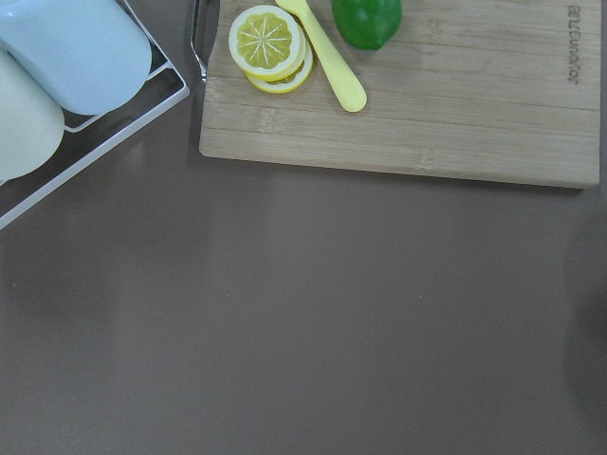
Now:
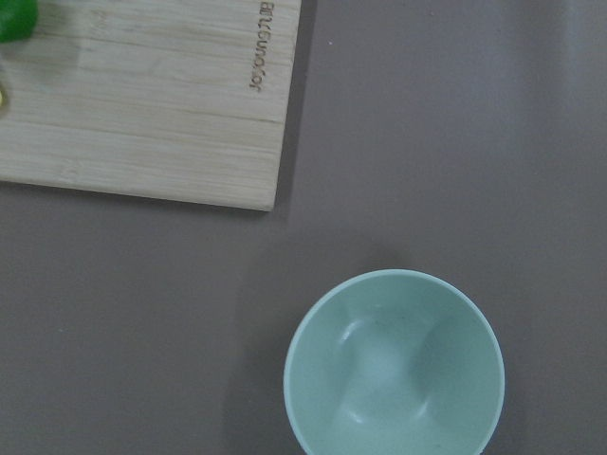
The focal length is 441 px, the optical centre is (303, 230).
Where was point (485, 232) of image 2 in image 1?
out of view
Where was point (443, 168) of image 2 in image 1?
out of view
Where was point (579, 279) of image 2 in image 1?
out of view
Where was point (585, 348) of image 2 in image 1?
out of view
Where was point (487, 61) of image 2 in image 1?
out of view
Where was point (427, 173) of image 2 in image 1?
out of view
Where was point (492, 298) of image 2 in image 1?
out of view
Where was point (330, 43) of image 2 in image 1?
out of view
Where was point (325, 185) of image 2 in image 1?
out of view
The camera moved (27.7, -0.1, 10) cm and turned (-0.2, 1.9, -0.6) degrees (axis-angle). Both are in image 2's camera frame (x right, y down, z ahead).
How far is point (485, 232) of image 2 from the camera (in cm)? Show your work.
In image 1: out of view, so can't triangulate
Estimated depth ~ 28.8 cm
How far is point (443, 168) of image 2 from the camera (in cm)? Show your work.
In image 1: out of view, so can't triangulate
Estimated depth ~ 29.0 cm
